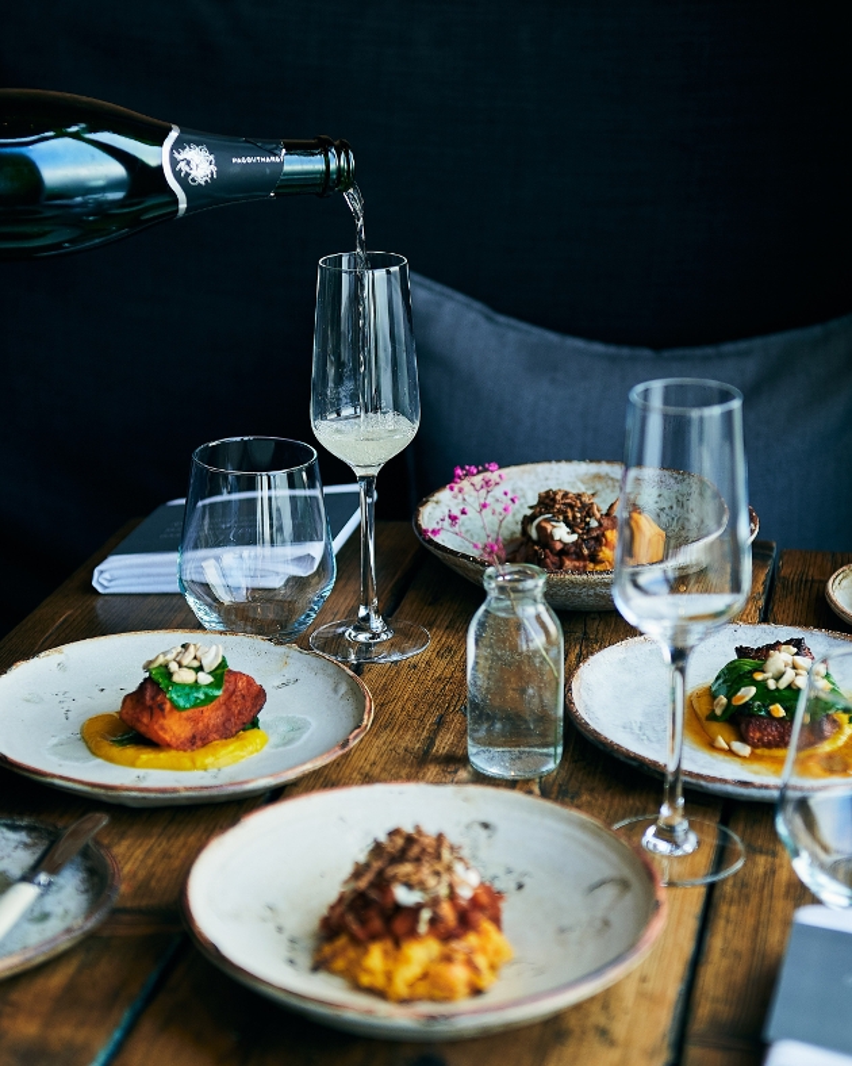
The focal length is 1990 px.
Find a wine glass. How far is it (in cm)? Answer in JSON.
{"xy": [682, 576], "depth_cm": 84.5}
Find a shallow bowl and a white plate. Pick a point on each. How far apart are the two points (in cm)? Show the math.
Shallow bowl: pixel (528, 495), depth ≈ 134.5 cm
White plate: pixel (505, 840), depth ≈ 87.4 cm
Difference in the image plane ≈ 16.4 cm
Depth difference = 134.5 - 87.4 = 47.1 cm
Straight-line distance = sqrt(difference in the image plane^2 + depth difference^2) = sqrt(16.4^2 + 47.1^2) = 49.9 cm
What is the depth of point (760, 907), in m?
0.865
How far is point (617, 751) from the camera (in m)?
0.953
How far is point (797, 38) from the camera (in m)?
1.672
